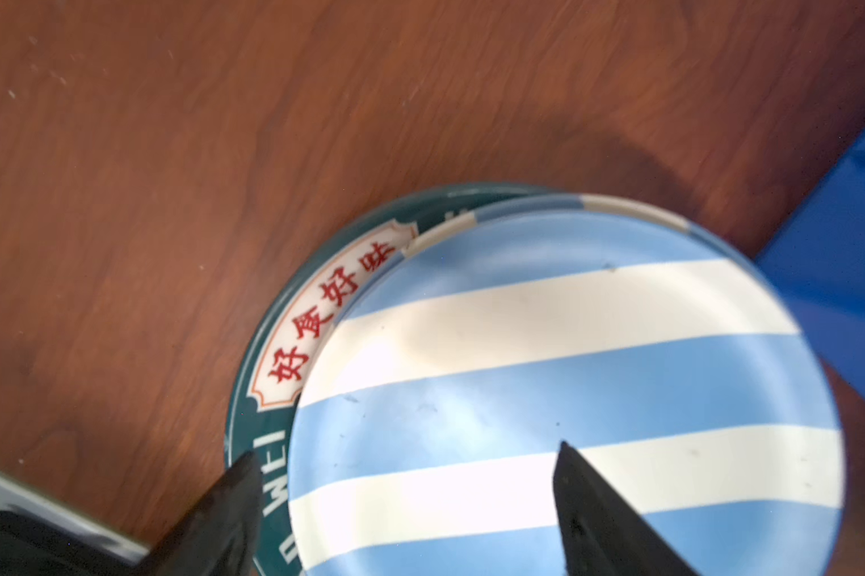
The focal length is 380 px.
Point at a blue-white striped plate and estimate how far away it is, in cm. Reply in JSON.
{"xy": [565, 317], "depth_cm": 14.3}
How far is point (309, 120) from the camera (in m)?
0.162
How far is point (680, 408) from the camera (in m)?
0.144
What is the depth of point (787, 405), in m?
0.139
